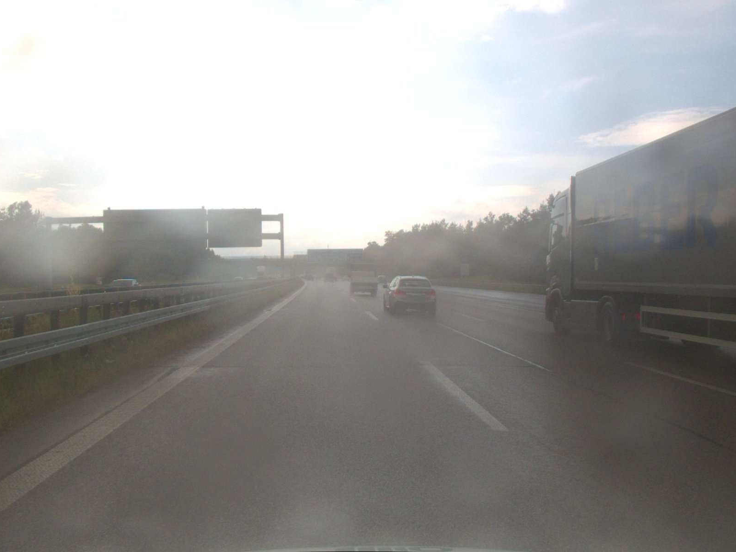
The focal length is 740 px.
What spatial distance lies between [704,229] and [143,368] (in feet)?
31.1

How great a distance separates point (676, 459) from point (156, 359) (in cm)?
928

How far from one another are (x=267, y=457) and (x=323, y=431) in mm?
760

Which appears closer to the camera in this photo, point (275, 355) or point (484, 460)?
point (484, 460)

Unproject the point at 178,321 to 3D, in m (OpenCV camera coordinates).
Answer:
(-5.02, 1.14, 19.58)

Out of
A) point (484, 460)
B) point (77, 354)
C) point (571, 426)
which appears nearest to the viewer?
point (484, 460)

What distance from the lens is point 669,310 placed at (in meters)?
14.9

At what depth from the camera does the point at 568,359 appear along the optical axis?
1371 cm

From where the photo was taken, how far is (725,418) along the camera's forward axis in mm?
8081

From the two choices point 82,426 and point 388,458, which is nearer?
point 388,458

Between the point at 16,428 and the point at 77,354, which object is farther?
the point at 77,354

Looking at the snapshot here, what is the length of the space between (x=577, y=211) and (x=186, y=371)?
11243 millimetres

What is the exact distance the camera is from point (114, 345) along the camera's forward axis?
1383 cm

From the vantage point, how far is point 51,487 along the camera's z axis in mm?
5376

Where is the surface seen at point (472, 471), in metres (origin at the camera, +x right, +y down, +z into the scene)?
(0.82, 1.47, 5.88)

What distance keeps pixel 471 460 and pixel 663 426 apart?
2.61m

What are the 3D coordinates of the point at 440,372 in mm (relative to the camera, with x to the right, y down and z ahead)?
(1123, 1433, 11578)

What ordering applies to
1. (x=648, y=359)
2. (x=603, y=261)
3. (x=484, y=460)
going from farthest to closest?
(x=603, y=261)
(x=648, y=359)
(x=484, y=460)

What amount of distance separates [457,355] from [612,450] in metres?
7.78

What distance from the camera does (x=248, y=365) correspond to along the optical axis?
12679mm

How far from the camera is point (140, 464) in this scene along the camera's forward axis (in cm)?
585

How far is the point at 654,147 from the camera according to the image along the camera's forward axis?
47.4 feet

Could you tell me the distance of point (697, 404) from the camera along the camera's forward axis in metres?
9.14
